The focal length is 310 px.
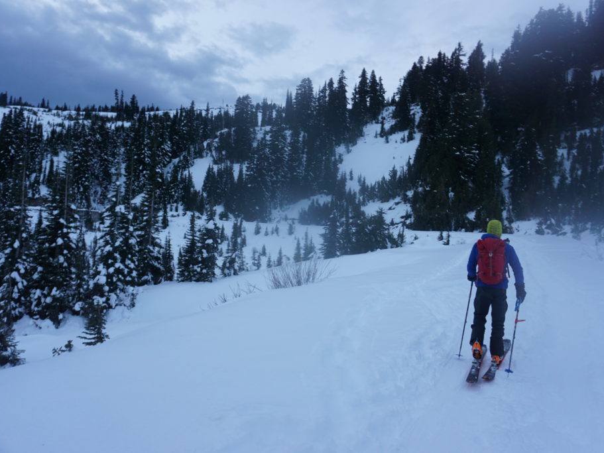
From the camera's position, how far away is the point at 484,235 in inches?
182

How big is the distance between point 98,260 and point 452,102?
54.5 m

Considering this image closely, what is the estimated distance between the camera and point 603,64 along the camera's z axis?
4404 cm

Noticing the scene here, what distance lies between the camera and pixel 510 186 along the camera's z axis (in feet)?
128

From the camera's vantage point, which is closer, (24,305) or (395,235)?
(24,305)

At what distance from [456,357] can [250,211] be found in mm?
54883

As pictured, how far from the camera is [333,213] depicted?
41374 millimetres

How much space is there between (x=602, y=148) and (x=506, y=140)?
12.4 meters

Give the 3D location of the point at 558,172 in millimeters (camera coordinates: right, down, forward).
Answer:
(30342, -6432, 35792)

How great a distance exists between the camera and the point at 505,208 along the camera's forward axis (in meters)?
35.5

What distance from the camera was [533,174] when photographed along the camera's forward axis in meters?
36.6

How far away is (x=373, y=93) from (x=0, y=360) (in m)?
79.2

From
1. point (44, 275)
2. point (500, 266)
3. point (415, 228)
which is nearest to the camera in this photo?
point (500, 266)

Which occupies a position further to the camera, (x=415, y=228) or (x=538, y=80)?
(x=538, y=80)

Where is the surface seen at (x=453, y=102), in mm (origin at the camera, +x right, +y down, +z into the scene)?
(24404, -19984, 49420)

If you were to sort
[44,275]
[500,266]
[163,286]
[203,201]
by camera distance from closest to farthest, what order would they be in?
[500,266]
[44,275]
[163,286]
[203,201]

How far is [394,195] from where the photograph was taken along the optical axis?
1815 inches

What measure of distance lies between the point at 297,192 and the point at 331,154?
1012 centimetres

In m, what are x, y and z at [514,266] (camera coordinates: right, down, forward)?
(2.97, 0.56, 4.26)

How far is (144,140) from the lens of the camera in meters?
67.3

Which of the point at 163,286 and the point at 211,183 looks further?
the point at 211,183

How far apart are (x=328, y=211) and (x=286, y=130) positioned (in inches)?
1296

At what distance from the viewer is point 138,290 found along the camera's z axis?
2506 cm
